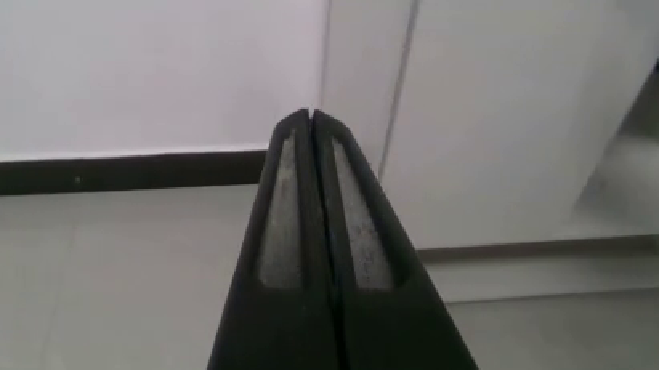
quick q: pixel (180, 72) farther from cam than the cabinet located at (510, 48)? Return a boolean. true
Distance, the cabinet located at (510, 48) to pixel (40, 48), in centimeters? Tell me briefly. The distance separating the cabinet located at (510, 48) and pixel (40, 48) is roughly 47.8 centimeters.
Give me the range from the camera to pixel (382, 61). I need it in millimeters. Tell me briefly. In camera coordinates, pixel (382, 61) has a depth of 413 millimeters.
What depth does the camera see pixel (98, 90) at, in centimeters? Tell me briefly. Pixel (98, 90) lies at roughly 58.8 centimeters from the camera.
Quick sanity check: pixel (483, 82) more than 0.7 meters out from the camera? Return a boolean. false
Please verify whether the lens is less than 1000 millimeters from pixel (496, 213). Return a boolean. true
